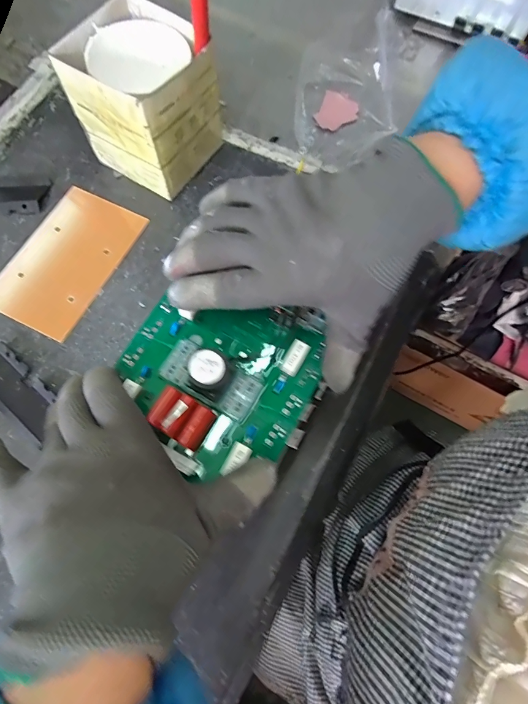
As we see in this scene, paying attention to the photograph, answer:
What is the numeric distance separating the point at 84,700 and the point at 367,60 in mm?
609

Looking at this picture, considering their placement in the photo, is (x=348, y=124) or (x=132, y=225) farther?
(x=348, y=124)

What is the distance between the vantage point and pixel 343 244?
0.696 ft

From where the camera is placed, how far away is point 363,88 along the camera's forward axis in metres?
0.491

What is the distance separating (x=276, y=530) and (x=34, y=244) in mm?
379

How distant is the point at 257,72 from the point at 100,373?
48.2 cm

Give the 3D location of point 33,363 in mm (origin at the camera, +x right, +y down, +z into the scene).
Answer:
(-218, 13, 350)

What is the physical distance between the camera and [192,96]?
0.373 m

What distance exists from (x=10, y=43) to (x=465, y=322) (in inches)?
34.37

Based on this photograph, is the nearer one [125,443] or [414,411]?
[125,443]

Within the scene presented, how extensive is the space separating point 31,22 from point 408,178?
25.39 inches

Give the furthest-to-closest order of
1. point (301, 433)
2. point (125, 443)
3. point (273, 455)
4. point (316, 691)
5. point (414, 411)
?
point (414, 411) > point (316, 691) > point (301, 433) > point (273, 455) > point (125, 443)

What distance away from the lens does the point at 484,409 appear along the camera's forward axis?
974mm

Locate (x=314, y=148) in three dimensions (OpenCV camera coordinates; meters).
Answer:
(0.061, -0.240, 0.456)

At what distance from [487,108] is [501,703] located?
0.897ft

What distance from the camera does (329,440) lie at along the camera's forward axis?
32.6cm

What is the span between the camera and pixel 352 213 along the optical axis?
0.691ft

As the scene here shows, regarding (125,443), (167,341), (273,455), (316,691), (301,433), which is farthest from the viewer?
(316,691)

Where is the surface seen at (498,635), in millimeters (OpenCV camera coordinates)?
(105, 127, 157)

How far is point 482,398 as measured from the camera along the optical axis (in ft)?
3.025

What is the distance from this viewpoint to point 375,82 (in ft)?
1.559

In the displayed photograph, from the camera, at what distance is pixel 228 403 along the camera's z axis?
236 mm

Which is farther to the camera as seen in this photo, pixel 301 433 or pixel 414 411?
pixel 414 411
